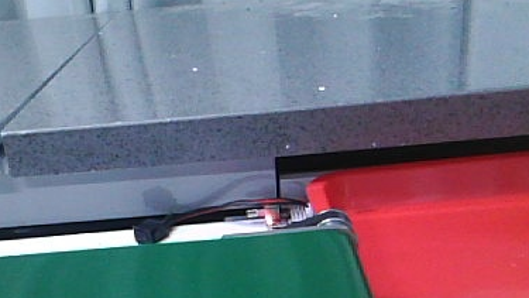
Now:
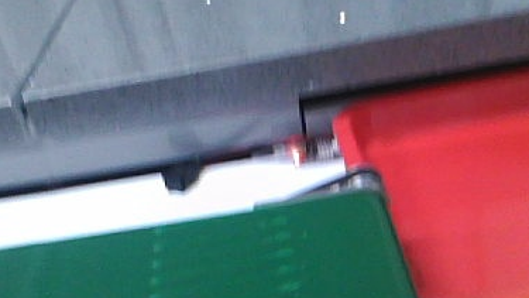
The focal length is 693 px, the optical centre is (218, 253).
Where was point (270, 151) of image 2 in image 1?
[243, 215]
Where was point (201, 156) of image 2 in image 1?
[173, 216]
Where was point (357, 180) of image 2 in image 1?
[327, 220]
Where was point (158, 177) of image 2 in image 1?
[128, 232]
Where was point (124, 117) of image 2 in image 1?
[101, 163]
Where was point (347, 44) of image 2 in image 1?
[325, 106]
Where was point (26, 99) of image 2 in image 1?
[4, 134]
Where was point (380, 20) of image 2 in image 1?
[358, 92]
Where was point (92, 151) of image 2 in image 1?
[64, 198]
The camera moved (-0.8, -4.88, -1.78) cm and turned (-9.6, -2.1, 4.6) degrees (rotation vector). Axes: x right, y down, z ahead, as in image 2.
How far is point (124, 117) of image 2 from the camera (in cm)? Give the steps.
Same point in image 1: (101, 163)
Lens distortion: small
Corrected for the turn = (101, 163) rotated by (9.6, 2.1, -4.6) degrees = (112, 51)
Disparity in y = 51 - 117 = -66 px
Pixels from centre = 51 - 253 = -202 px
Depth = (focal length * move down - pixels from centre * move ahead) / disparity = (693 * (-4.88) - (-202) * (-1.78)) / (-66) = (-3381.84 - 359.56) / (-66) = -3741.4 / (-66) = 56.7 cm
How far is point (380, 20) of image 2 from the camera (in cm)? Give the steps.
Same point in image 1: (358, 92)
Lens distortion: small
Corrected for the turn = (358, 92) rotated by (9.6, 2.1, -4.6) degrees = (374, -51)
Disparity in y = -51 - 20 = -71 px
Pixels from centre = -51 - 253 = -304 px
Depth = (focal length * move down - pixels from centre * move ahead) / disparity = (693 * (-4.88) - (-304) * (-1.78)) / (-71) = (-3381.84 - 541.12) / (-71) = -3922.96 / (-71) = 55.3 cm
